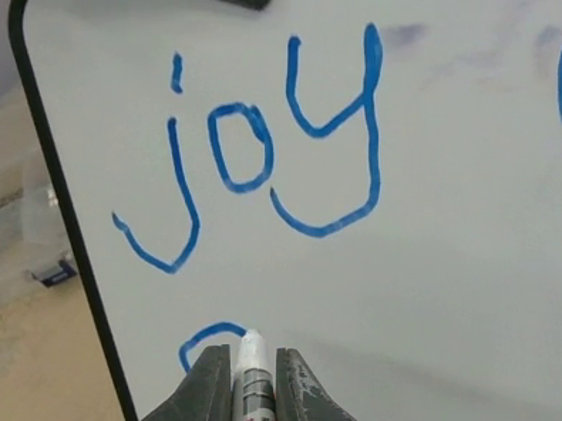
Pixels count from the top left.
**Looking at this photo, what's the depth of point x=201, y=416 (m)? Round it. Tell me briefly.**
Around 0.10 meters.

**Looking at this photo, what's the depth of point x=343, y=90 (m)? Round it. Tell me briefly.**
Around 0.22 meters.

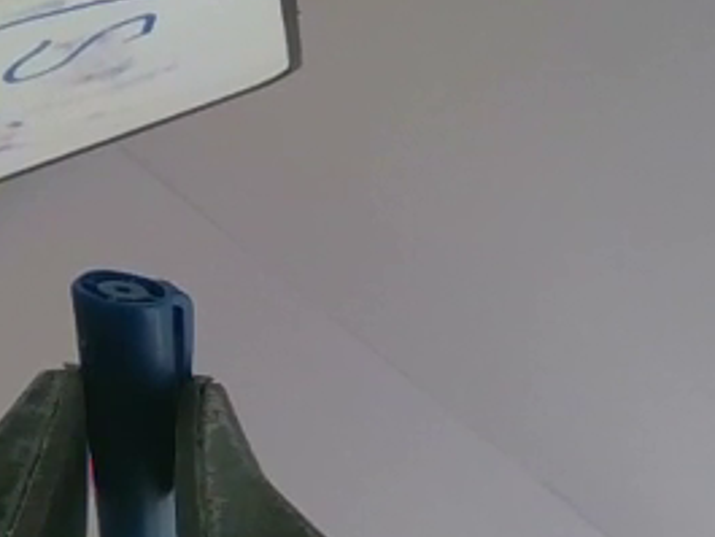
**Looking at this photo, what's the depth of point x=317, y=60 (m)? Round it. Tell me briefly.**
Around 0.80 meters.

**Looking at this photo, what's the depth of point x=327, y=473 (m)? Round it. Tell me briefly.**
Around 0.97 meters.

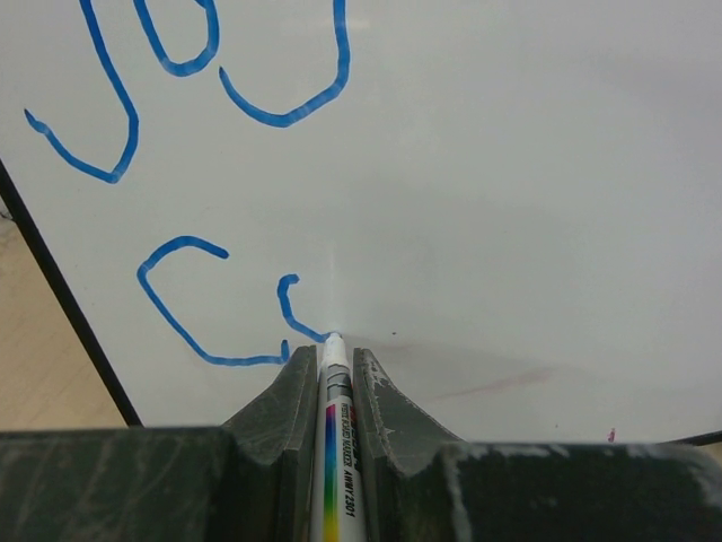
**Looking at this photo, what's the depth of point x=134, y=122 (m)? Round it. Tell me briefly.**
Around 0.15 meters.

**Looking at this photo, what's the depth of point x=447, y=347 (m)? Round it. Tell me briefly.**
Around 0.19 meters.

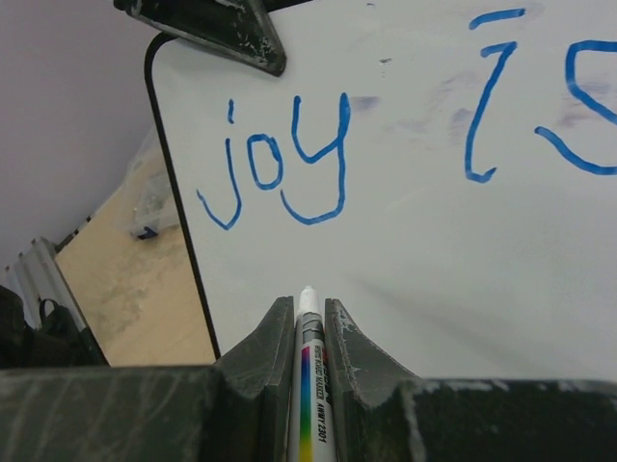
**Looking at this photo, what's the depth of point x=4, y=160 (m)? Round it. Tell me briefly.**
Around 0.63 meters.

**Looking at this photo, what's the depth of point x=458, y=39 (m)? Round it. Tell me briefly.**
Around 0.18 meters.

